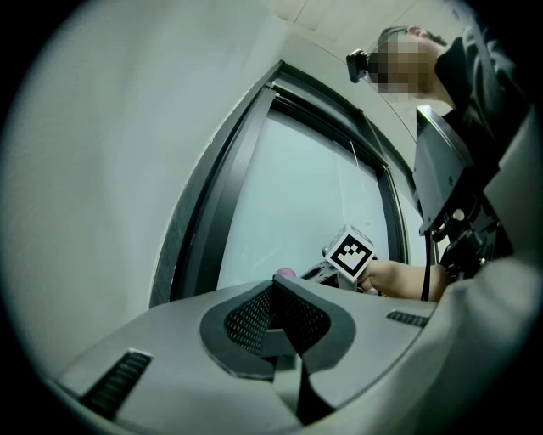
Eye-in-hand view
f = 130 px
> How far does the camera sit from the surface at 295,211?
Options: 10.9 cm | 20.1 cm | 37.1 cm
37.1 cm
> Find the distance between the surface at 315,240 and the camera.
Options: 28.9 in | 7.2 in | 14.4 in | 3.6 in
14.4 in
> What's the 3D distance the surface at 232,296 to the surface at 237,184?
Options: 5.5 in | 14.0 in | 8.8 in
8.8 in
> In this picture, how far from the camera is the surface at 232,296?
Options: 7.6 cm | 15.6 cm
7.6 cm
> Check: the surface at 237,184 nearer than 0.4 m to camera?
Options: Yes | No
Yes
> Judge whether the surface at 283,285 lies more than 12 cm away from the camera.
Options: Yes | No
No
